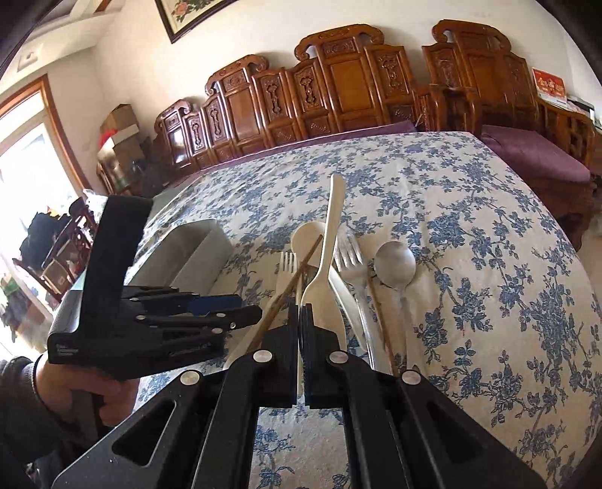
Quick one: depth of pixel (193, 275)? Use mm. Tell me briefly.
Roughly 267 millimeters.

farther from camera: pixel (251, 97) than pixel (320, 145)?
yes

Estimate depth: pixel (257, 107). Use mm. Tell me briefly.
Maybe 1240 millimeters.

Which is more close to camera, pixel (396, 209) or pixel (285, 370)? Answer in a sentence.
That would be pixel (285, 370).

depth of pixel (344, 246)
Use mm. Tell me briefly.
Looks like 262 millimeters.

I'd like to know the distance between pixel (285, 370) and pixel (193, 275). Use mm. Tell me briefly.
~230 millimeters

